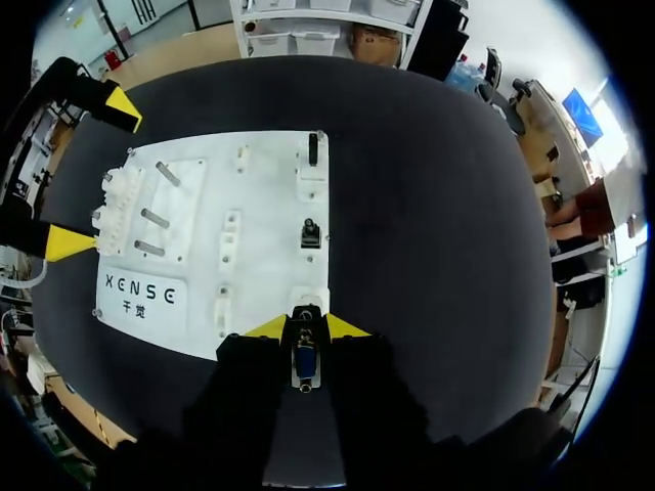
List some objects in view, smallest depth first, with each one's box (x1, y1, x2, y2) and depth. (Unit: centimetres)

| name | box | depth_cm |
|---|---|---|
| metal rod | [134, 240, 165, 257] | 15.5 |
| metal rod | [141, 208, 170, 229] | 17.8 |
| white assembly board | [94, 131, 330, 360] | 19.6 |

